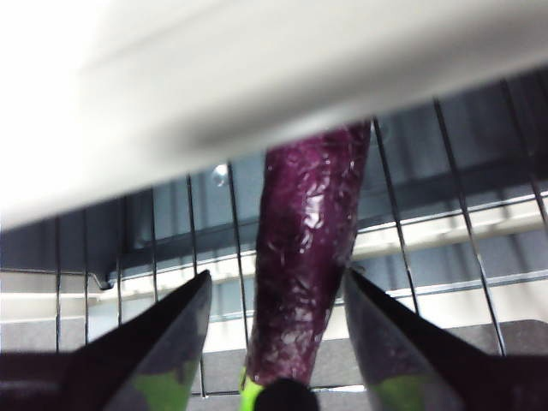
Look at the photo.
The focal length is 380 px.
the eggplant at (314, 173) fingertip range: 4.2 cm
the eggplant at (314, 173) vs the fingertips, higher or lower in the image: higher
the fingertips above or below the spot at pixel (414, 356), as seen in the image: above
